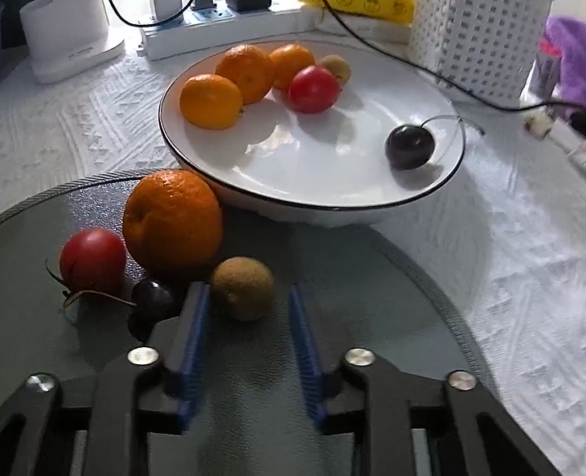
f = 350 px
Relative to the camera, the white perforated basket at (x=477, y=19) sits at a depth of 18.9 cm.
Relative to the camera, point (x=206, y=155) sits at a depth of 17.4 cm.
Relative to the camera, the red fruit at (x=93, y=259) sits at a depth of 12.0 cm.
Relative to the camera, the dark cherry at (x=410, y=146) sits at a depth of 16.9 cm.
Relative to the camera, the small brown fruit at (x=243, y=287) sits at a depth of 11.9 cm.
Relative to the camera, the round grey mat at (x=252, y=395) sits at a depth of 11.9 cm.
